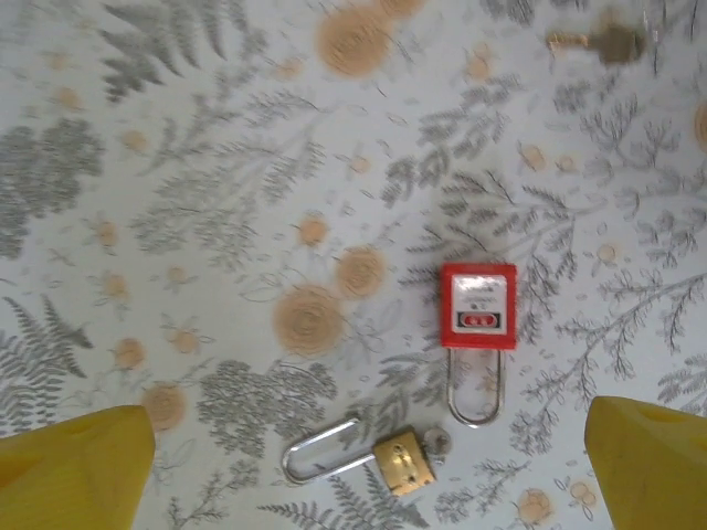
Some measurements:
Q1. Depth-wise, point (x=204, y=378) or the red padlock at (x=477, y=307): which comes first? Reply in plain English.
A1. Of point (x=204, y=378) and the red padlock at (x=477, y=307), the one in front from the camera's view is the red padlock at (x=477, y=307).

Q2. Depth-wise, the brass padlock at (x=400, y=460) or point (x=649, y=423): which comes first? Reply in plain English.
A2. Of the brass padlock at (x=400, y=460) and point (x=649, y=423), the one in front from the camera's view is point (x=649, y=423).

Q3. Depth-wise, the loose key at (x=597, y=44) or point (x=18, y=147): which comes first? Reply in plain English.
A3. Of the loose key at (x=597, y=44) and point (x=18, y=147), the one in front from the camera's view is the loose key at (x=597, y=44).

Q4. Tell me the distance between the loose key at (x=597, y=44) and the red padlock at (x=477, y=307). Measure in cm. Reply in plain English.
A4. A straight line from the loose key at (x=597, y=44) to the red padlock at (x=477, y=307) would be 16.9 centimetres long.

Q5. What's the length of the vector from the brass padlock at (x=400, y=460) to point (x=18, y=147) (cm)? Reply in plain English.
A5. The Euclidean distance from the brass padlock at (x=400, y=460) to point (x=18, y=147) measures 31.8 centimetres.

